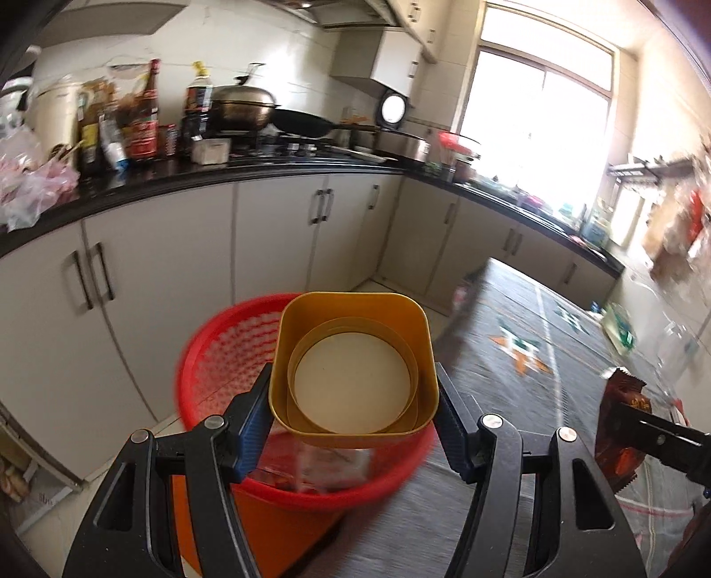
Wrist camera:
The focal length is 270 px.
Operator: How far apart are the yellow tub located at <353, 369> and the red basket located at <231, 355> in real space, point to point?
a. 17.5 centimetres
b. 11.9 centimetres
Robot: a
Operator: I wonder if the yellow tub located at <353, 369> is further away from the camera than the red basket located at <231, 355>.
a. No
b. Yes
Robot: a
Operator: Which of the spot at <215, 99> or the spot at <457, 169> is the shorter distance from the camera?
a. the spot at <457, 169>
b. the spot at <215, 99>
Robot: b
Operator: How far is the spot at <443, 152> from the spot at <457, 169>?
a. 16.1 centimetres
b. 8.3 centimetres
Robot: a
